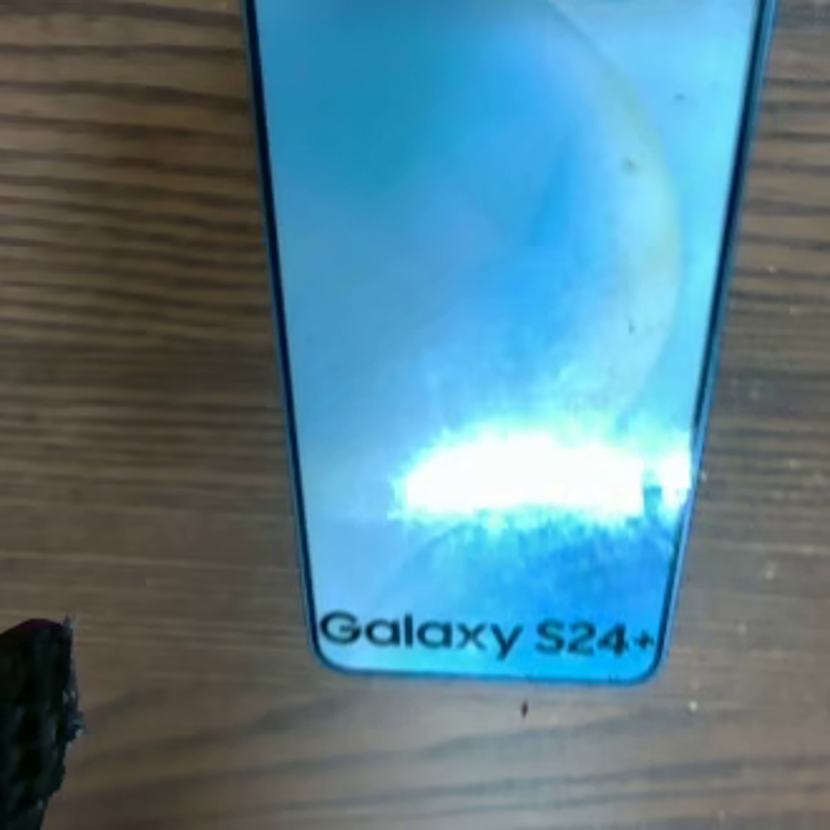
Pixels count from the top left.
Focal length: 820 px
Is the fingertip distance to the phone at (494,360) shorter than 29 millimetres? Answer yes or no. No.
